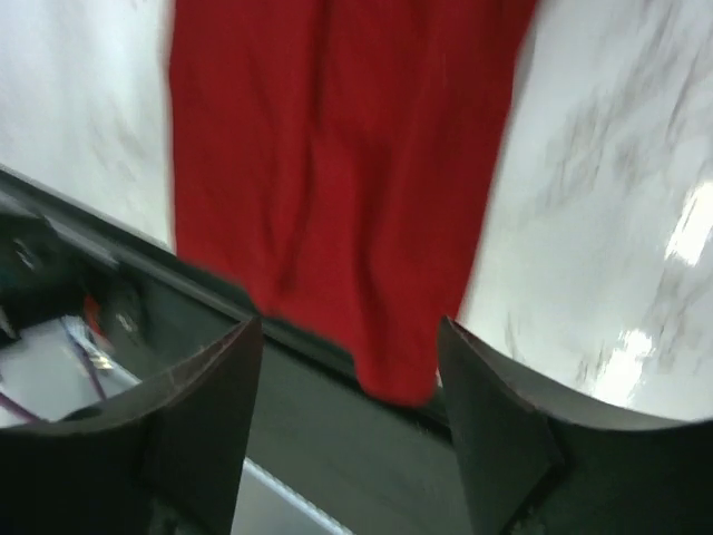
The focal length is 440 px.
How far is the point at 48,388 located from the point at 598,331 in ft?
2.108

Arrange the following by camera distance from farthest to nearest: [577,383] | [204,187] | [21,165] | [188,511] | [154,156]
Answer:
[21,165] > [154,156] > [204,187] > [577,383] > [188,511]

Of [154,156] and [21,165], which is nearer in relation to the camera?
[154,156]

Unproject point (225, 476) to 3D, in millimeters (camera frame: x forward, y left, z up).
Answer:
(106, 32, -51)

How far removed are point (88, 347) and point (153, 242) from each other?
18.9cm

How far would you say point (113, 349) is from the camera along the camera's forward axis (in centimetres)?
43.5

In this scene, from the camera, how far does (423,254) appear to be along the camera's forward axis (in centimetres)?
23.0

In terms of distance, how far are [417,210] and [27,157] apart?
1.456 feet

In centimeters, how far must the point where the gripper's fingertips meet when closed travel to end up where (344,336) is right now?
12.1

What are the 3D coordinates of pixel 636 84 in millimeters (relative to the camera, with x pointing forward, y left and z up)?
(169, -111, 73)

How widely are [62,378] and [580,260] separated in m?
0.586

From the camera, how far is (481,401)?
9.9 centimetres

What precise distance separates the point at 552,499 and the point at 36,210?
21.94 inches

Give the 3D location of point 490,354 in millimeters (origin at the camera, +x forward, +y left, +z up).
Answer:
(107, -34, -21)

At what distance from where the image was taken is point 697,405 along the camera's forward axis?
0.186 metres

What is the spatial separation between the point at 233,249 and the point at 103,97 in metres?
0.183

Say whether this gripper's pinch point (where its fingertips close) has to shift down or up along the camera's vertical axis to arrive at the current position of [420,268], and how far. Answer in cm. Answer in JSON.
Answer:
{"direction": "up", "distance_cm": 2.1}

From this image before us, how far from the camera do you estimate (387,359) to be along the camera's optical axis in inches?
9.96

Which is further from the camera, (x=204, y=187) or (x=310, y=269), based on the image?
(x=204, y=187)

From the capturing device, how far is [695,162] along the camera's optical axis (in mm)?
166

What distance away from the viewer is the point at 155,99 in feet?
1.049

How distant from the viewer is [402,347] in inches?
9.76

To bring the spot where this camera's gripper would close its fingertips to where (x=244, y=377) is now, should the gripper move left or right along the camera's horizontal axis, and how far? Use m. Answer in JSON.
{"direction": "left", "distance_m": 0.029}

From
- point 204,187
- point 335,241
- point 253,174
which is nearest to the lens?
point 335,241

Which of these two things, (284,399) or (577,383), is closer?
(577,383)

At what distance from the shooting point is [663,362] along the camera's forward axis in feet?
0.619

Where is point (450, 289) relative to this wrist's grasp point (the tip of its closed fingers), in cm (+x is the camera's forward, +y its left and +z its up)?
(8.1, -5.3, 1.0)
